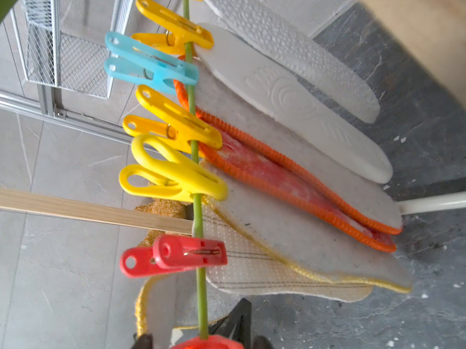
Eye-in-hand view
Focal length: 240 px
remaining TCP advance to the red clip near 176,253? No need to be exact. Something like 2 centimetres.
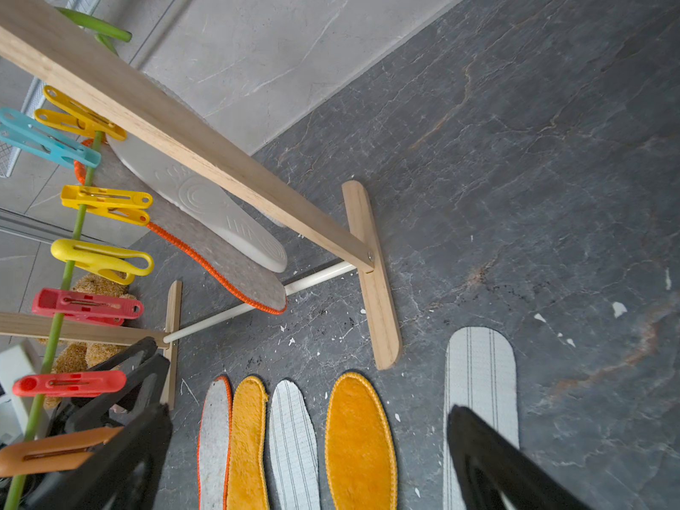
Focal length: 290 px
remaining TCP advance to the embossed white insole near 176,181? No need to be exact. Something like 22 centimetres.
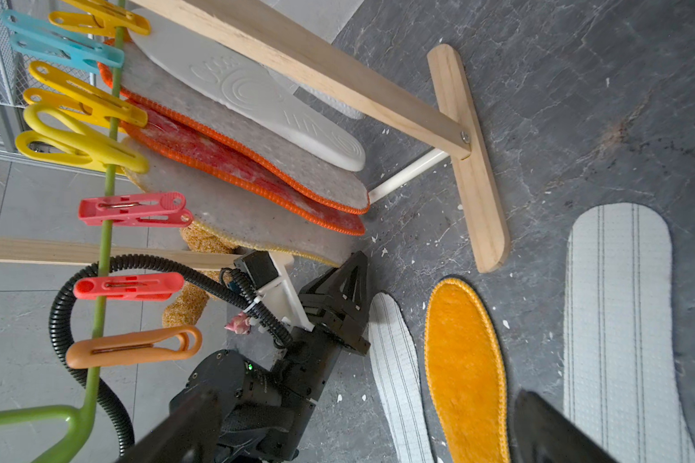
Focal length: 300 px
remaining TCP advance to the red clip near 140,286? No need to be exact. Something like 7 centimetres.
